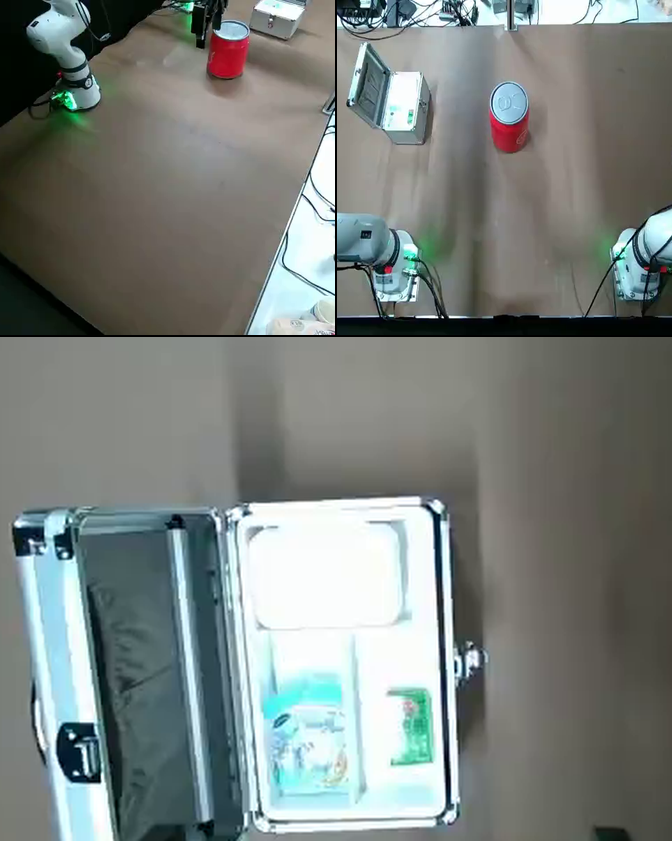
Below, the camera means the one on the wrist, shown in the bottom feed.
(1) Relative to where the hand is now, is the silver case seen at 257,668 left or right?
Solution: left
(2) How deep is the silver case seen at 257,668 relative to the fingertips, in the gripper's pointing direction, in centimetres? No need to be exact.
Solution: 37
